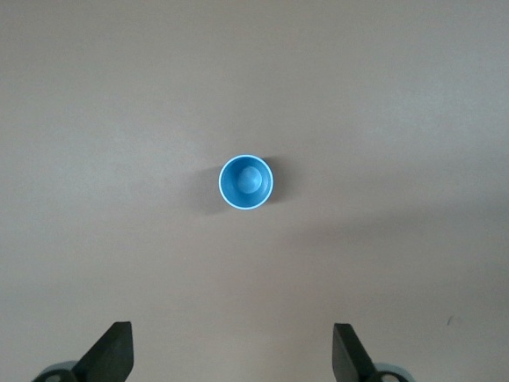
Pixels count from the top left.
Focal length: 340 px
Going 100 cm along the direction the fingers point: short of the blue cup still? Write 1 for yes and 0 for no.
0
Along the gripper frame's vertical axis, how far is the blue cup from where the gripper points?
up 9.1 cm
